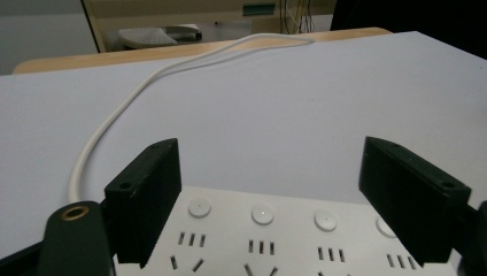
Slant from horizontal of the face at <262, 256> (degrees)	1
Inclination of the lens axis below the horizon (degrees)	42
